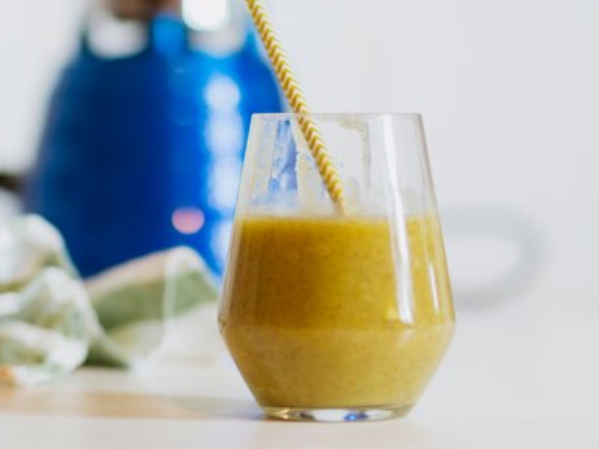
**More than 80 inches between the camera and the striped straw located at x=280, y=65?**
no

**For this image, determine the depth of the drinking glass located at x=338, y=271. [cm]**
~91.2 centimetres

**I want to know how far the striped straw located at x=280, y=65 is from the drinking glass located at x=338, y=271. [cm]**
~7.9 centimetres

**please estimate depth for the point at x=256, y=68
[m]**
~1.252 metres

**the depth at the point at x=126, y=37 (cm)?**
~125.5 centimetres

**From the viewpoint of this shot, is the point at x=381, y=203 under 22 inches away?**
no

